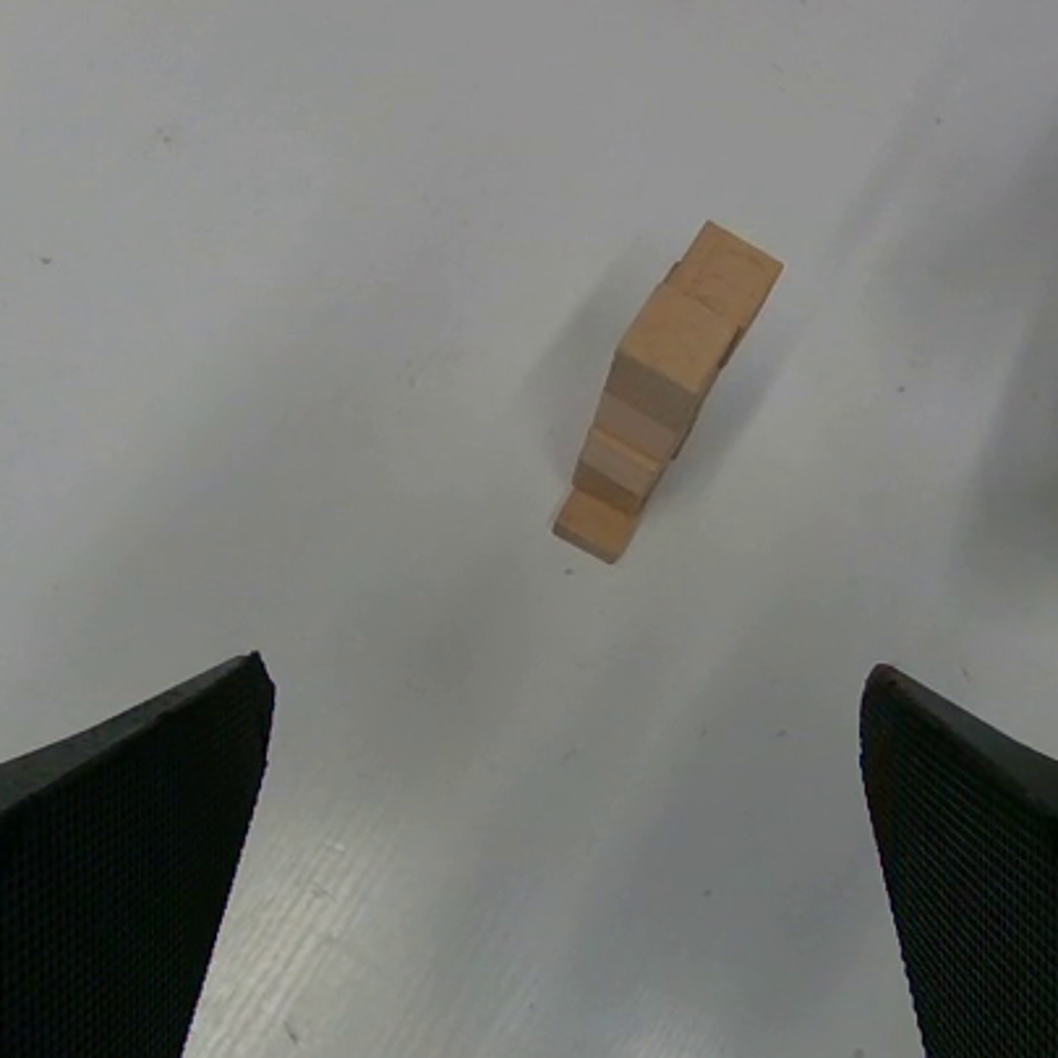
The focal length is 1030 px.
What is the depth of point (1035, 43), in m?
0.564
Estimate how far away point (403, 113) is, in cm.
49.7
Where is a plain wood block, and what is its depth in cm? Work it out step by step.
Pixel: (722, 267)
Edges: (689, 250), (766, 300)
Apparent span = √((766 - 689)² + (300 - 250)²) = 92 px
Real span ≈ 3.0 cm
Depth = focal length × real span / apparent span = 1030 × 3.0 / 92 = 33.6 cm
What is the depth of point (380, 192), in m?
0.482
